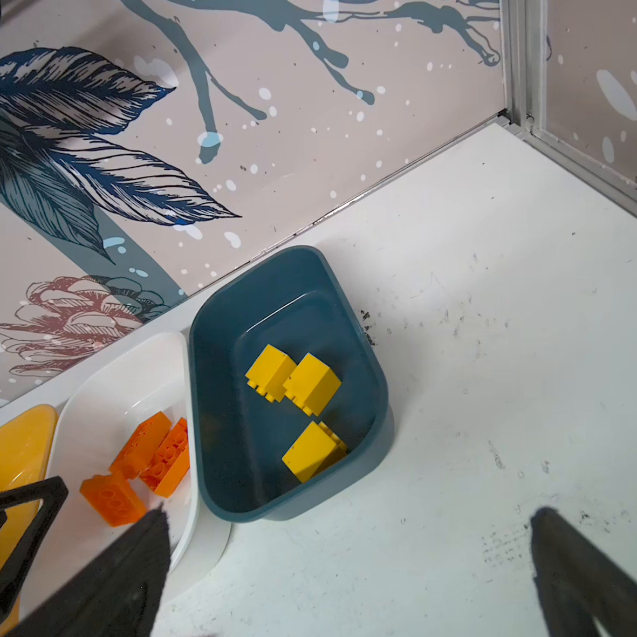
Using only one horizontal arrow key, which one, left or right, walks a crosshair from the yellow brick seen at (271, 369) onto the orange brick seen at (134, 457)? left
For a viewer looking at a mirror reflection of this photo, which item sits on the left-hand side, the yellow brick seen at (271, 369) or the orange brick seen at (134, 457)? the yellow brick
